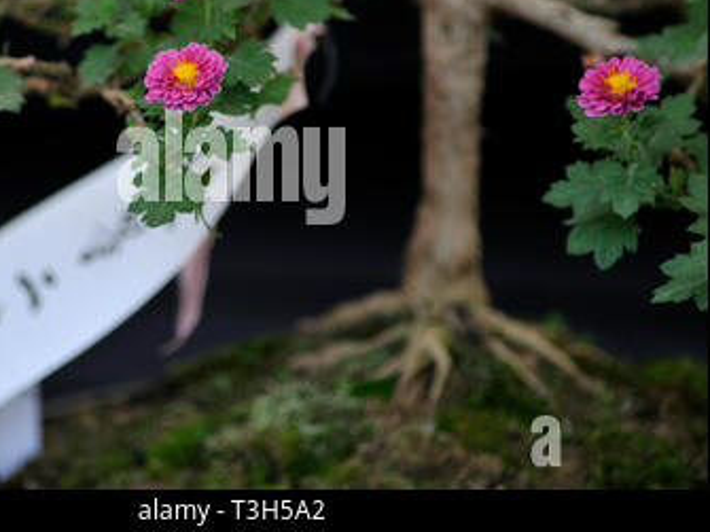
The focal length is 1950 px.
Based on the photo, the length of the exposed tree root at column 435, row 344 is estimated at 4.0 inches.
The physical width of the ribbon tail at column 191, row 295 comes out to 0.3 inches.
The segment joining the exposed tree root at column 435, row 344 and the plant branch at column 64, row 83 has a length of 6.2 inches.
